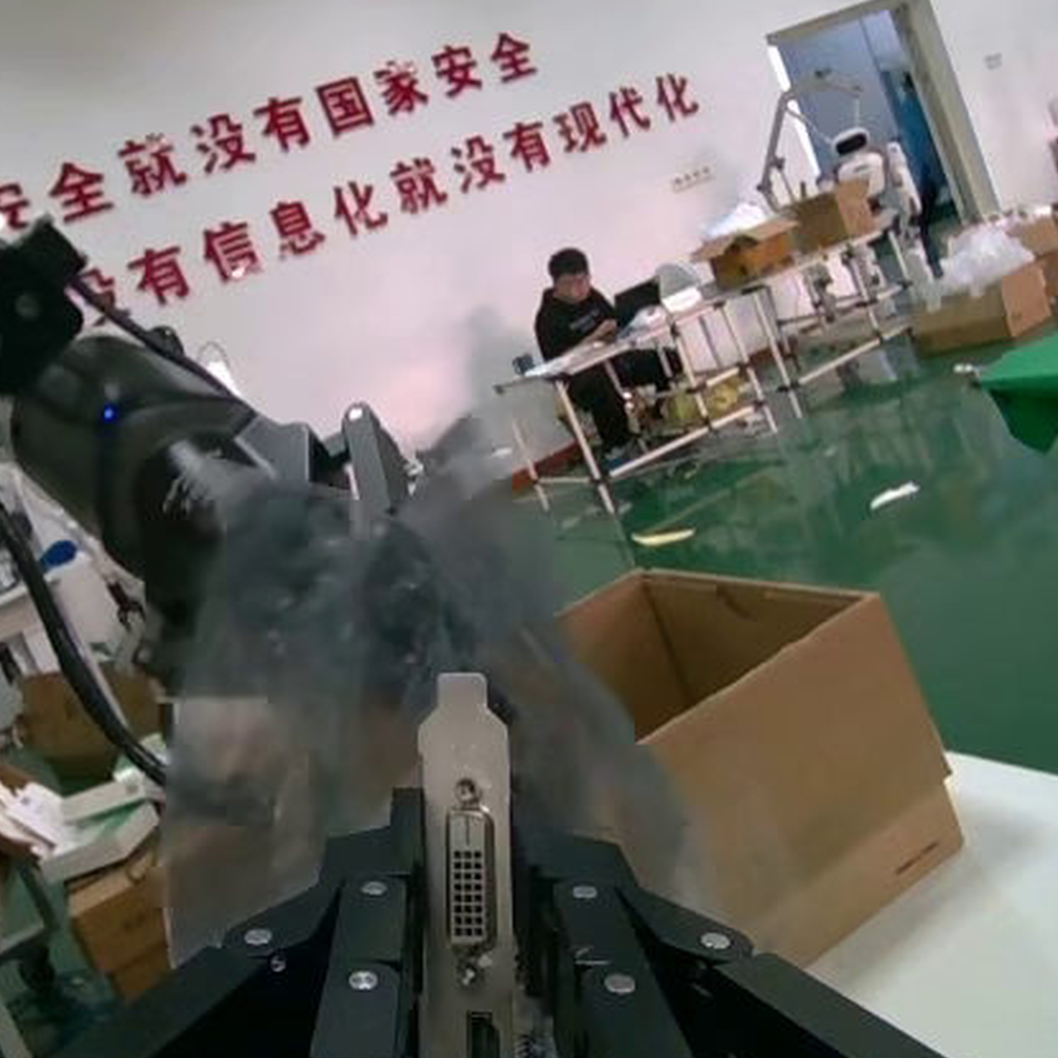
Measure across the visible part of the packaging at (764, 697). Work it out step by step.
Actual size: about 24.2 cm
Opposite edges: (701, 577), (876, 909)
Size in the image = sqrt((876 - 701)^2 + (909 - 577)^2) = 375 px
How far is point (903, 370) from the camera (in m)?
4.719
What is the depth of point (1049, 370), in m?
1.327
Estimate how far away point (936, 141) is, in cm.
637.6
